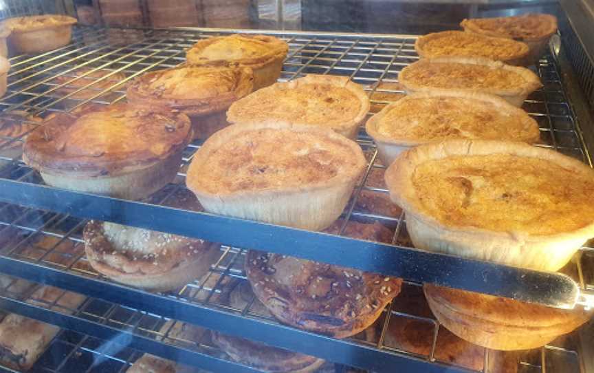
**Question:** What would a ruler say the browned pastry crust at (276,174) is, lengthwise? Give it in inches.
**Answer:** 4.2

**Question:** How long is the flaky pastry lid at (491,100) physically? Give it in inches.
**Answer:** 4.7

**Question:** The golden baked pie at (447,121), length end to end? Give it in inches.
**Answer:** 4.7

**Question:** Between the golden baked pie at (447,121) and the browned pastry crust at (276,174), how far is it? Give it in inches.
**Answer:** 5.4

**Question:** The flaky pastry lid at (491,100) and the browned pastry crust at (276,174): which is further from the camera?
**Answer:** flaky pastry lid

